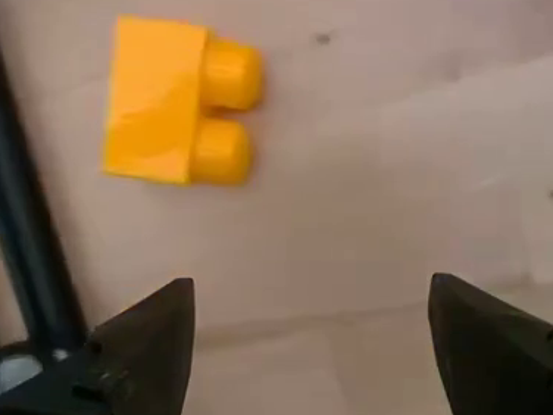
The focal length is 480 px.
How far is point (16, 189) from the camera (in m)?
0.222
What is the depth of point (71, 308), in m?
0.234
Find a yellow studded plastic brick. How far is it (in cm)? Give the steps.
Location: (184, 72)
Endpoints: (176, 183), (191, 25)
Size in pixels = sqrt((191 - 176)**2 + (183 - 25)**2) = 159 px
True size ~ 6.2 cm
Depth = focal length * true size / size in pixels = 480 * 6.2 / 159 = 18.7 cm
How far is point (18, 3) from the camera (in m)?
0.224
